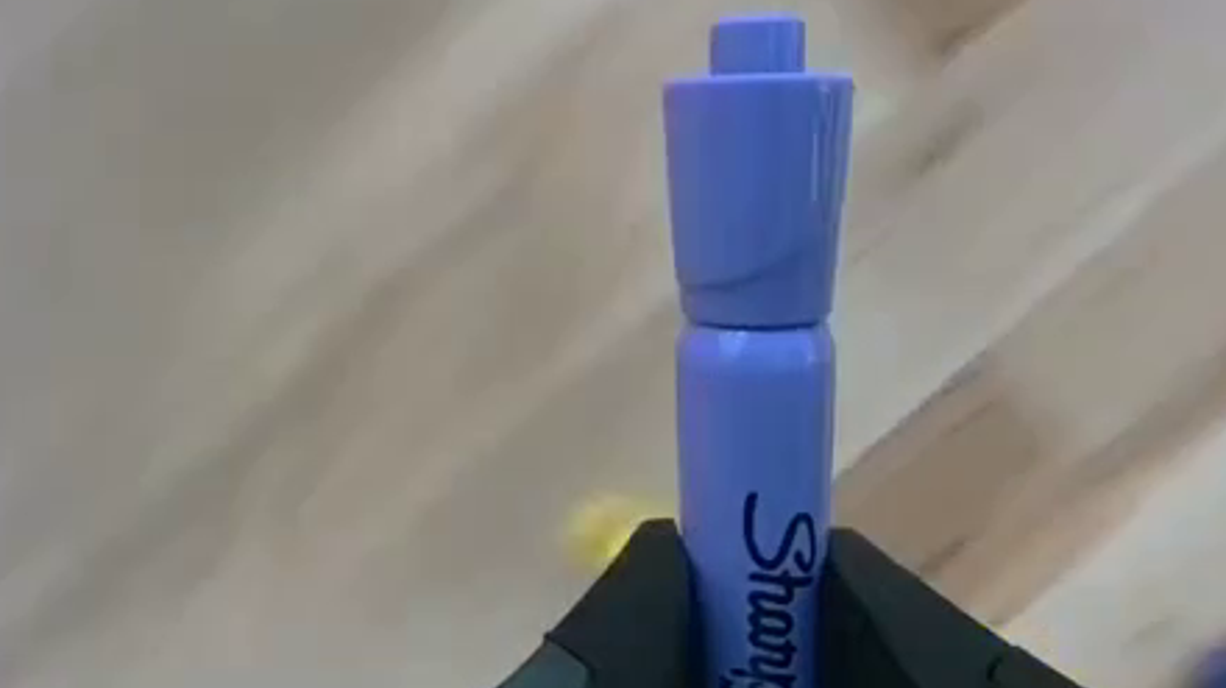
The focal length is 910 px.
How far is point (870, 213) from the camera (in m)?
0.152
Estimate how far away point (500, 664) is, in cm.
15.1
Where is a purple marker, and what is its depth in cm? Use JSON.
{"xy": [759, 469], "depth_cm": 8.2}
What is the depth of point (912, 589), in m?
0.087
